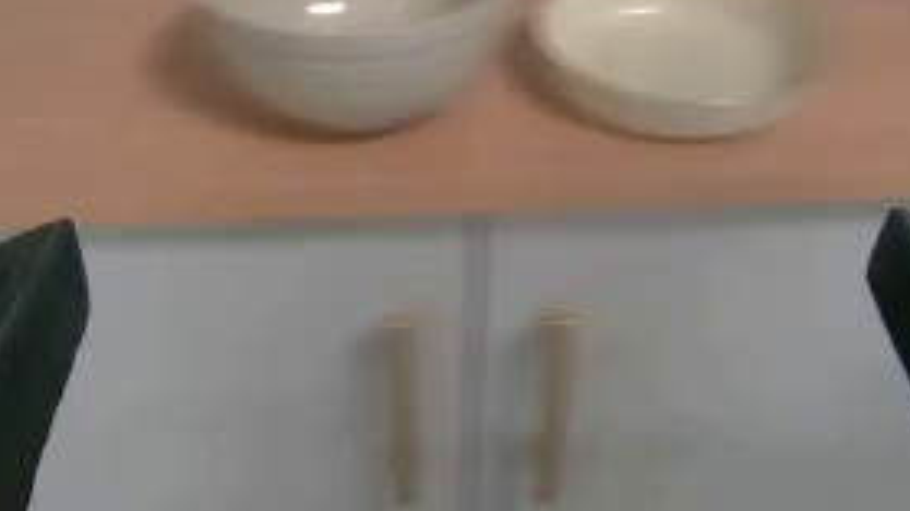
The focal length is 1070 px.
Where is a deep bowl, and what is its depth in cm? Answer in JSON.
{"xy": [355, 8], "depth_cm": 53.2}
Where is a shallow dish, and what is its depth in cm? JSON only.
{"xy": [675, 44], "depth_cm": 54.7}
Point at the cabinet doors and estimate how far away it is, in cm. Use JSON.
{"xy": [459, 437], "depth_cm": 59.7}
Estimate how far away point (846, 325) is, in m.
0.545
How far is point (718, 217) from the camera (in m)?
0.493
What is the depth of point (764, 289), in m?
0.526
